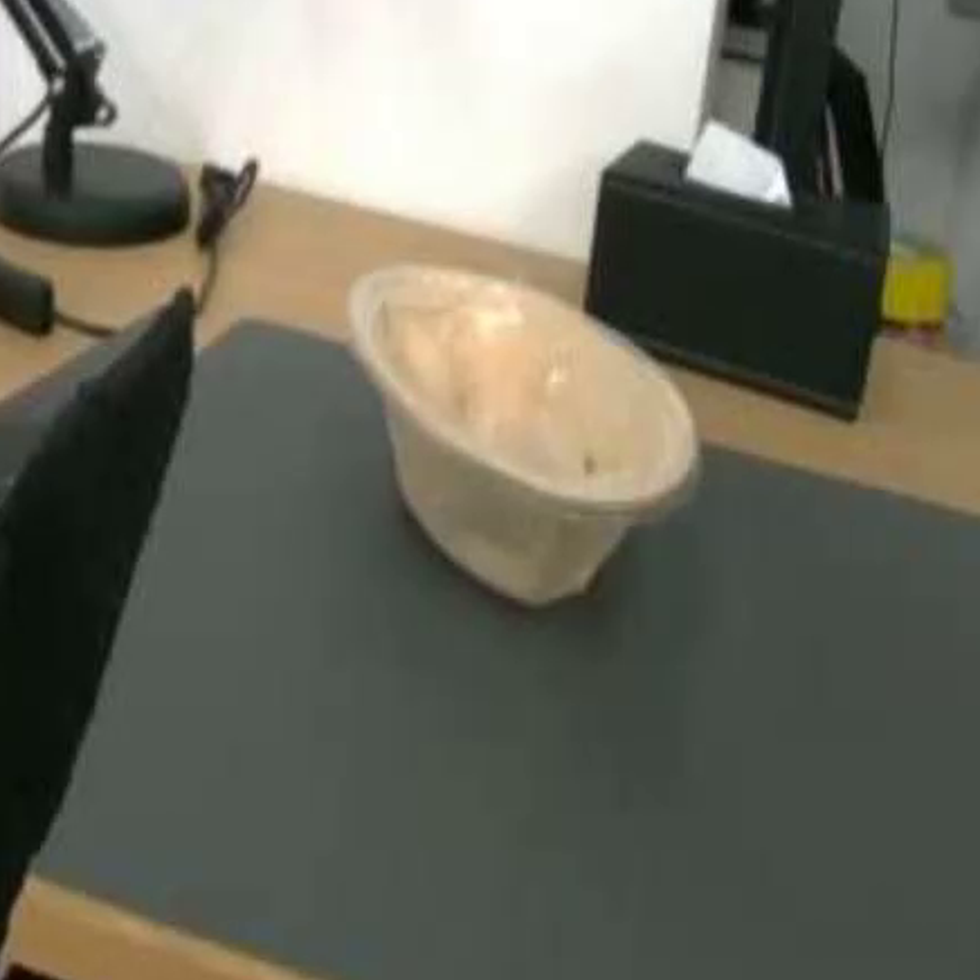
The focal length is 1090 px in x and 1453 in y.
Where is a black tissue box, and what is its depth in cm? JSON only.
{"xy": [754, 293], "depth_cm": 74.0}
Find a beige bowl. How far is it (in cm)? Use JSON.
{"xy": [493, 468], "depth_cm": 43.6}
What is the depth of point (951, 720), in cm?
47.5
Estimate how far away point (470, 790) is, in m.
0.396
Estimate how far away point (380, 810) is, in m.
0.381
